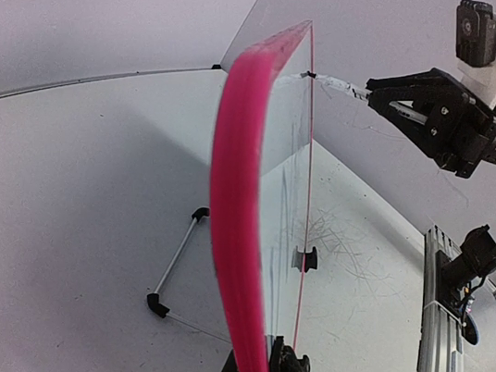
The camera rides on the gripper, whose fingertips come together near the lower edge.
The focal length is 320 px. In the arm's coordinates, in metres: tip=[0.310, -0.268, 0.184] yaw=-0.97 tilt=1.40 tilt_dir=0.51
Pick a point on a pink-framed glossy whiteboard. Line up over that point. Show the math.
Pink-framed glossy whiteboard: at (244, 191)
Spot straight below the gripper: below the image
Gap right in the image ≈ -0.037 m
Gap up in the image ≈ -0.010 m, ignoring height (the point only appears above the landing spot because of the viewpoint)
Image right, in the arm's axes = (cos(yaw), sin(yaw)) = (cos(-0.97), sin(-0.97)) = (0.565, -0.825)
Image up, in the arm's axes = (-sin(yaw), cos(yaw)) = (0.825, 0.565)
Move = gap right × image right + gap up × image up = -0.037 × (0.565, -0.825) + (-0.010) × (0.825, 0.565) = (-0.029, 0.025) m
New position = tip + move = (0.310, -0.268) + (-0.029, 0.025) = (0.281, -0.243) m
Distance to move = √((-0.029)² + 0.025²) = 0.038 m
Lined up to begin with (within 0.02 m)? 0.038 ≥ 0.02, so no
